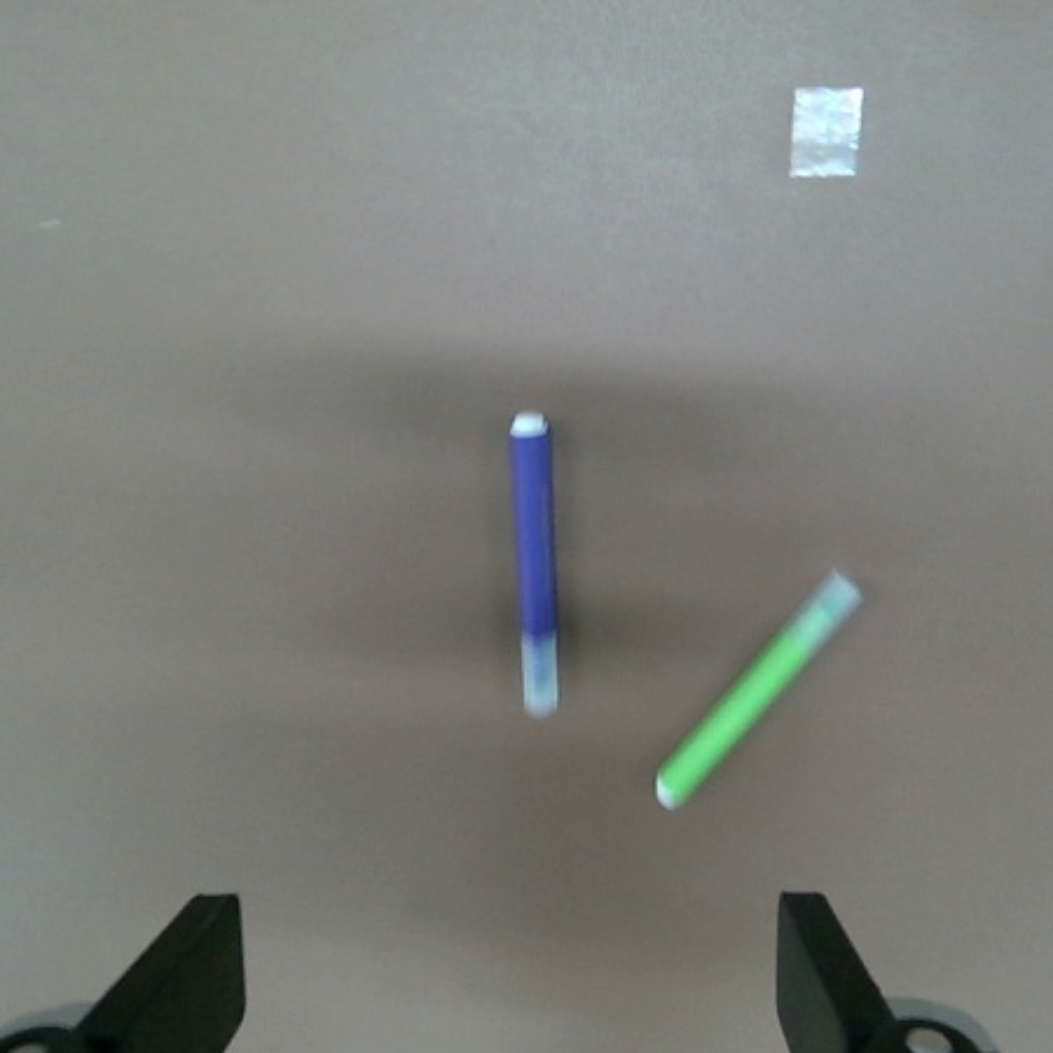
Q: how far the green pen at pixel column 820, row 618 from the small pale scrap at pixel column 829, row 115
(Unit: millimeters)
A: 195 mm
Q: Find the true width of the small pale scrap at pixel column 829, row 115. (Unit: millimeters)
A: 24 mm
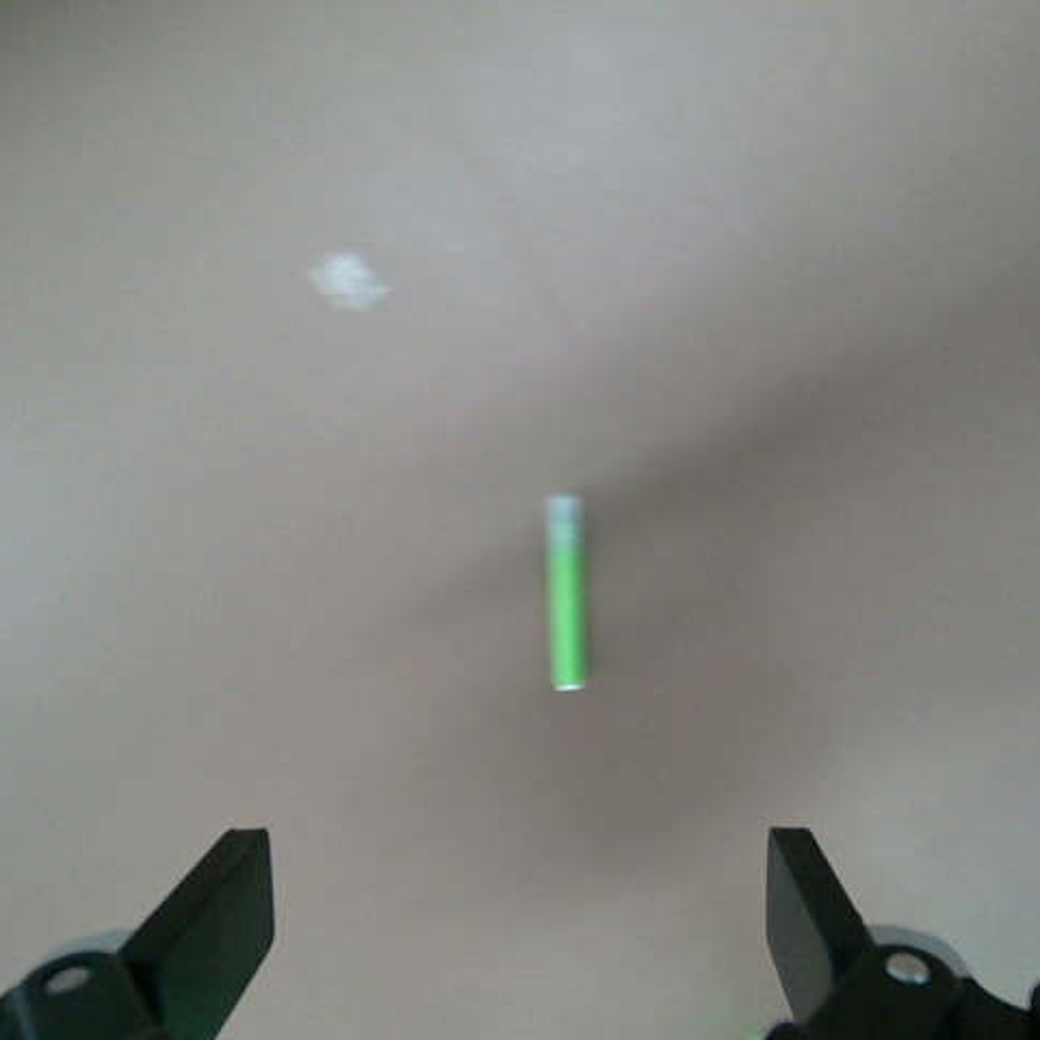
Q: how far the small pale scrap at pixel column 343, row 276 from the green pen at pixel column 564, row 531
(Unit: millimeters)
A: 196 mm
